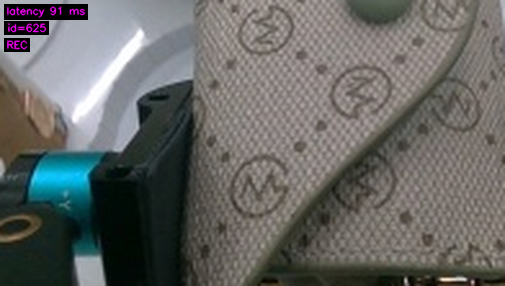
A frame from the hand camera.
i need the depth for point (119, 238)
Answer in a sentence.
The z-distance from the camera to point (119, 238) is 3.0 inches.
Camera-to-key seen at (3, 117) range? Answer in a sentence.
Looking through the camera, the key seen at (3, 117) is about 7.5 inches away.
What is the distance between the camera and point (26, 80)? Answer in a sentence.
Point (26, 80) lies at roughly 8.2 inches from the camera.
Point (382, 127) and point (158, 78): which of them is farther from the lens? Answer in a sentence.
Of point (382, 127) and point (158, 78), the one sitting further away is point (158, 78).
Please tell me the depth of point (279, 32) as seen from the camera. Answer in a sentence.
From the viewpoint of this photo, point (279, 32) is 3.5 inches away.
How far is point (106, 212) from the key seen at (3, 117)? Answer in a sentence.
The real-world distance between point (106, 212) and the key seen at (3, 117) is approximately 5.2 inches.
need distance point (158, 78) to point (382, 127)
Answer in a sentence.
The vector from point (158, 78) to point (382, 127) has a length of 7.6 inches.
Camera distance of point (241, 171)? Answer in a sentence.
The distance from the camera to point (241, 171) is 3.3 inches.
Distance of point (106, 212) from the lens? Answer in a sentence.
The depth at point (106, 212) is 2.9 inches.
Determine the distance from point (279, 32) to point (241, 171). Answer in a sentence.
In the real scene, point (279, 32) and point (241, 171) are separated by 0.9 inches, point to point.
